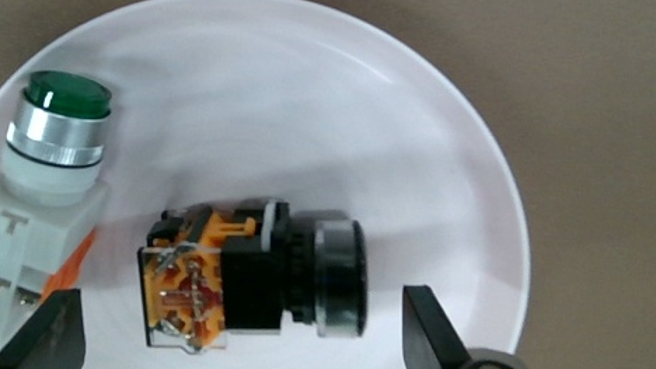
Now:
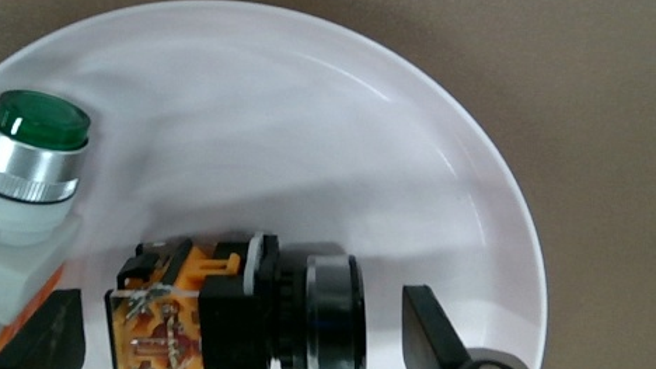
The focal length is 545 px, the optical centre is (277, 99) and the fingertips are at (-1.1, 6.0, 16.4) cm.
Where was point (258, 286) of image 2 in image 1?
[274, 244]
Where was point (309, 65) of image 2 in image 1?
[317, 49]
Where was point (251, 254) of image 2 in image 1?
[267, 217]
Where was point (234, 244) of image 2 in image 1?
[250, 211]
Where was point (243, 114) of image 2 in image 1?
[256, 94]
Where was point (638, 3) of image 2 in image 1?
out of view
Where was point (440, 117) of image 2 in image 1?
[436, 98]
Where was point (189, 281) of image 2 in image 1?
[211, 240]
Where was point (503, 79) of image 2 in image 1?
[493, 64]
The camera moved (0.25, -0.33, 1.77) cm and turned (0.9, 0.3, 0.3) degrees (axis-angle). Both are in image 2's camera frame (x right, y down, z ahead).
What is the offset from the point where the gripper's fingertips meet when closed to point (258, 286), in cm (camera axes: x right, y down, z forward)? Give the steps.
In image 1: (274, 244)
Lens distortion: small
Without the rotation = (274, 244) rotated by (-0.9, -0.3, -0.3) degrees = (272, 253)
Disparity in y = 253 - 286 = -33 px
Pixels from centre = 253 - 99 = 154 px
Depth = (focal length · move down - pixels from centre · move ahead) / disparity = (545 · (-0.33) - 154 · 1.77) / (-33) = (-179.85 - 272.58) / (-33) = -452.43 / (-33) = 13.7 cm
Right of the camera = (x - centre x) · depth / focal length = (258 - 277) · 13.7 / 545 = -0.5 cm
Down from the camera = (y - centre y) · depth / focal length = (286 - 99) · 13.7 / 545 = 4.7 cm
From the fingertips = (right, down, depth) - fingertips = (-0.5, 4.7, 13.7) - (-1.1, 6.0, 16.4) = (0.6, -1.3, -2.7) cm
If I closed now, would that point be between the fingertips? maybe
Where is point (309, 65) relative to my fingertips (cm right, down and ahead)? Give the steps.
In image 1: (317, 49)
Lens distortion: small
Without the rotation = (317, 49) rotated by (-0.9, -0.3, -0.3) degrees = (314, 57)
Disparity in y = 57 - 65 = -8 px, too small to triangulate
Depth by eye ≈ 14.7 cm
Right of the camera = (x - centre x) · depth / focal length = (309 - 277) · 14.7 / 545 = 0.9 cm
Down from the camera = (y - centre y) · depth / focal length = (65 - 99) · 14.7 / 545 = -0.9 cm
From the fingertips = (right, down, depth) - fingertips = (0.9, -0.9, 14.7) - (-1.1, 6.0, 16.4) = (2.0, -6.9, -1.7) cm
If I closed now, would that point be between the fingertips? no
